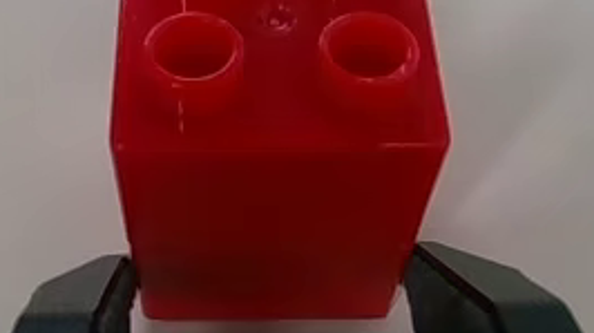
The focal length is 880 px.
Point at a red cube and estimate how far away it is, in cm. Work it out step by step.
Position in the image: (280, 137)
Endpoints: (112, 110), (445, 110)
Size in the image = 445 − 112 = 333 px
Actual size ≈ 3.0 cm
Distance from the camera = focal length × actual size / size in the image = 880 × 3.0 / 333 = 7.9 cm
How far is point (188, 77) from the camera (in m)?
0.085
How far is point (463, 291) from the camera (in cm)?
8.1
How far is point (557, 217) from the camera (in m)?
0.123
